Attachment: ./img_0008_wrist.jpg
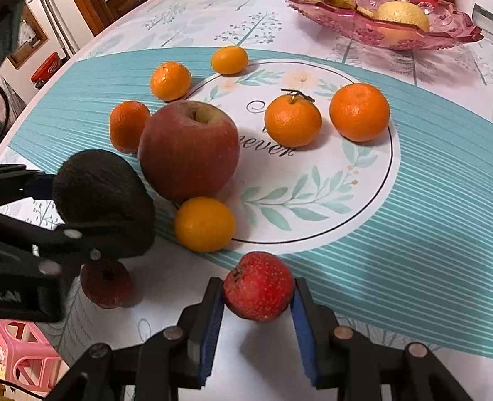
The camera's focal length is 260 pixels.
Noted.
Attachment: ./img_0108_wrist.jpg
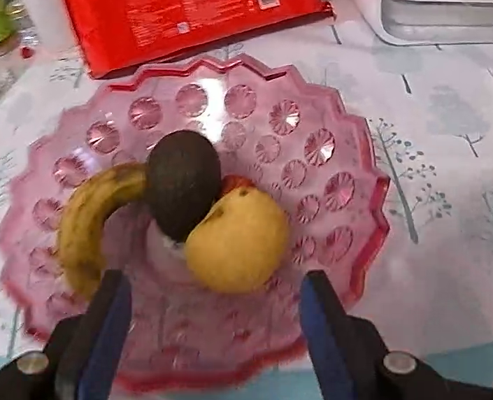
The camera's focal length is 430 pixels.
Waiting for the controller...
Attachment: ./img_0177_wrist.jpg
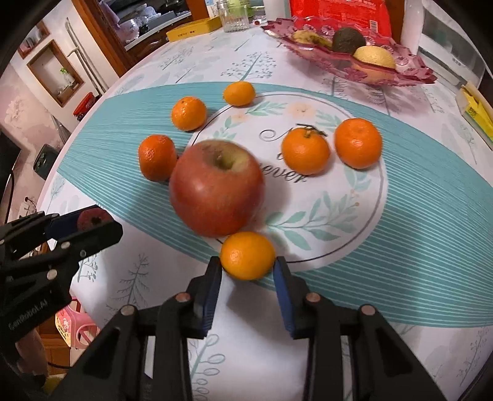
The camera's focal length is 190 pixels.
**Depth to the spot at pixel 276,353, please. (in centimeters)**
Around 10.9 cm.

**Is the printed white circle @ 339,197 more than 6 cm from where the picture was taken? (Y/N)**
Y.

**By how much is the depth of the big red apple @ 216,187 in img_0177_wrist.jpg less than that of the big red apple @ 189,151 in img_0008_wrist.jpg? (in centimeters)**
3.2 cm.

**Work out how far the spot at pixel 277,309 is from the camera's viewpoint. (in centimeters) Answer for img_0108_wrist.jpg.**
Around 26.2 cm.

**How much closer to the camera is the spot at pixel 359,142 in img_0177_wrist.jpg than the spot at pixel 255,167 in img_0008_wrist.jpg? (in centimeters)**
5.9 cm.

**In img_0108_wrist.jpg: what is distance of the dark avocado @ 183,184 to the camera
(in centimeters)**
Around 29.8 cm.

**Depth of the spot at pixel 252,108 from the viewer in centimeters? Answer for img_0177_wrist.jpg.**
Around 19.5 cm.

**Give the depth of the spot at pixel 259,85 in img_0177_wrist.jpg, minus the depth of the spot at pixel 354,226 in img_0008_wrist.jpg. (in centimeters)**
6.3 cm.

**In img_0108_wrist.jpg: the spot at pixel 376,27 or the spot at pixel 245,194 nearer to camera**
The spot at pixel 245,194.

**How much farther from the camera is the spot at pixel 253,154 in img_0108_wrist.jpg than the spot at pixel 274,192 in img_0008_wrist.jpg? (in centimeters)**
18.9 cm.

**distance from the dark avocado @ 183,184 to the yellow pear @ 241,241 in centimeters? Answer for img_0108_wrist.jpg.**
Around 6.4 cm.

